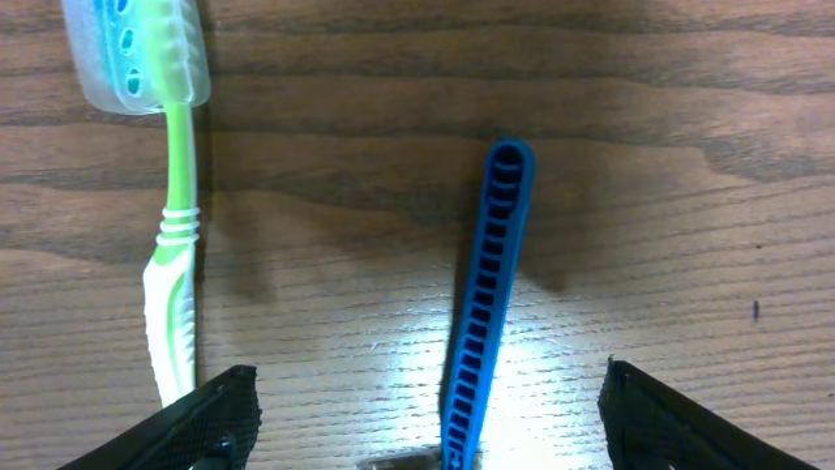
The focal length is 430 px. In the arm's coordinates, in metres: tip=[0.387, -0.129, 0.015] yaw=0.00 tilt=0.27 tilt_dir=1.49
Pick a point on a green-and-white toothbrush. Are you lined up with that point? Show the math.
Green-and-white toothbrush: at (135, 37)
Going straight down, the gripper lands at: (415, 341)
Offset right in the image: about -0.059 m
Offset up in the image: about 0.075 m
Image right, in the arm's axes = (cos(yaw), sin(yaw)) = (cos(0.00), sin(0.00)) = (1.000, 0.000)
Image up, in the arm's axes = (-sin(yaw), cos(yaw)) = (0.000, 1.000)
Move = offset right * image right + offset up * image up = -0.059 * (1.000, 0.000) + 0.075 * (0.000, 1.000) = (-0.059, 0.075) m
Target = tip + move = (0.387, -0.129) + (-0.059, 0.075) = (0.328, -0.054) m
Length of the move = sqrt((-0.059)^2 + 0.075^2) = 0.095 m
Lined up (within 0.02 m)? 0.095 >= 0.02, so no
